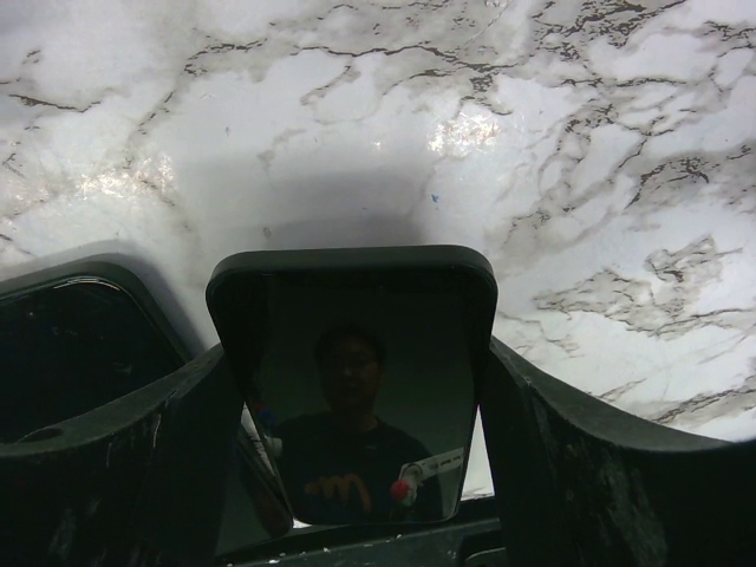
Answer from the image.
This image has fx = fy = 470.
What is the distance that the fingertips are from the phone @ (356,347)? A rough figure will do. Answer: about 30mm
